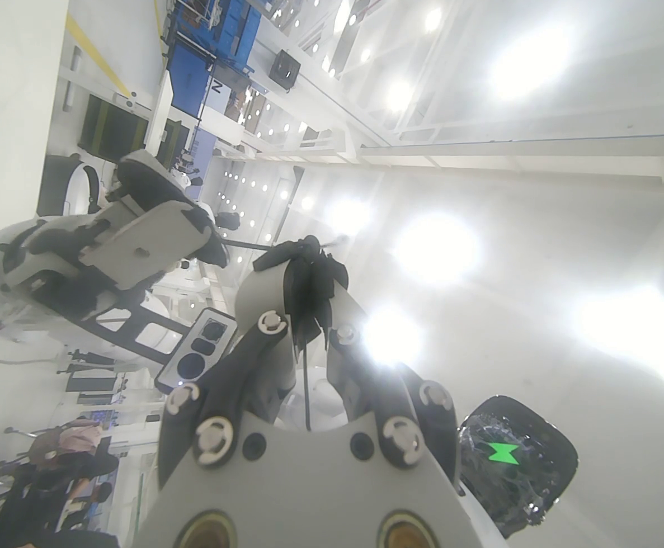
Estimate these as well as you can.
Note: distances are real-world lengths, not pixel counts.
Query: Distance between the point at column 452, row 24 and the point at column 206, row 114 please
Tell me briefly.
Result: 5.38 m or so.
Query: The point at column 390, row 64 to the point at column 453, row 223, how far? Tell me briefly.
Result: About 3.95 m apart.
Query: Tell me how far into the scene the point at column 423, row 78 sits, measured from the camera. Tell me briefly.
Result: It's roughly 5.09 m from the lens.
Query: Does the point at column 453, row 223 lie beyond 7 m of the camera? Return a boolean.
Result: false
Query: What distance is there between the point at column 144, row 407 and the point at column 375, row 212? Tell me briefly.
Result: It's about 6.93 m.
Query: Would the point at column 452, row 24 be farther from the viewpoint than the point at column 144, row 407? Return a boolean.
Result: false
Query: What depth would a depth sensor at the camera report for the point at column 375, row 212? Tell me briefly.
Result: Its depth is about 5.95 m.
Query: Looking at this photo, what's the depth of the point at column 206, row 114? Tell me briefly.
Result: Roughly 5.66 m.
